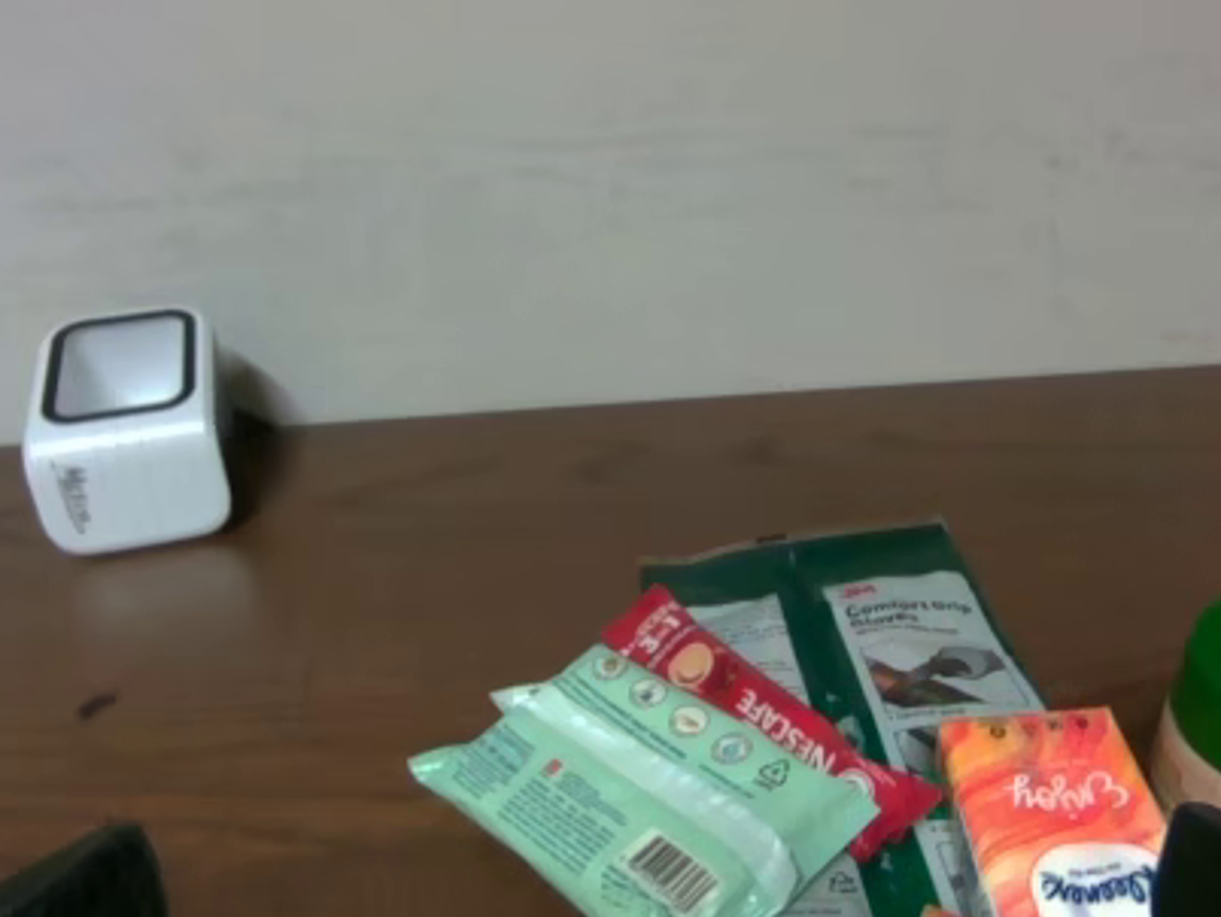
Q1. narrower than 10 cm, the pale green packet? (Y/N)
A1. Y

Q2. Is the pale green packet or is the white scanner the farther one from the camera?
A2. the white scanner

